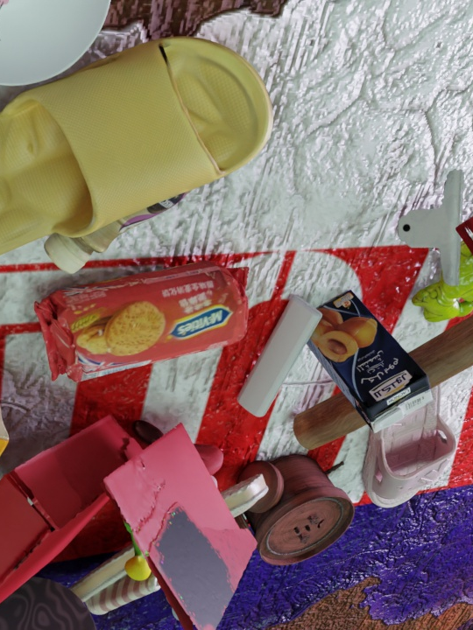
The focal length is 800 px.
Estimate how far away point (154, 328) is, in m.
0.614
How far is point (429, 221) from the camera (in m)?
0.680
